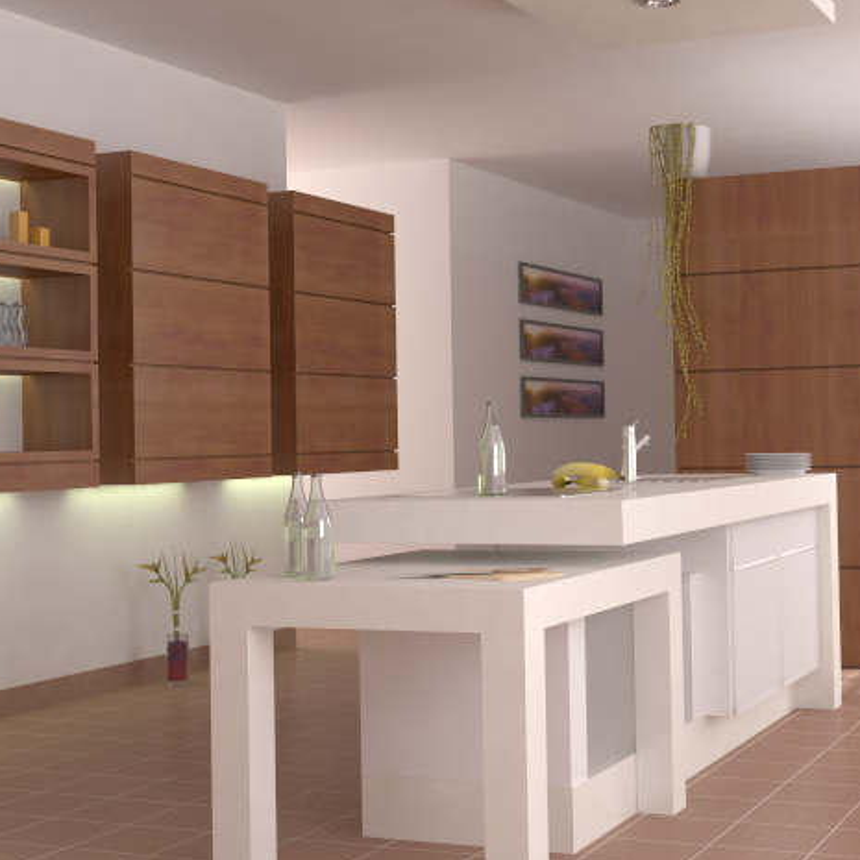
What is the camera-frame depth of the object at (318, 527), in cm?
354.8
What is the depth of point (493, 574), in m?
3.563
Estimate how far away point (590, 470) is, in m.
4.588
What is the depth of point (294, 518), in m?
3.645
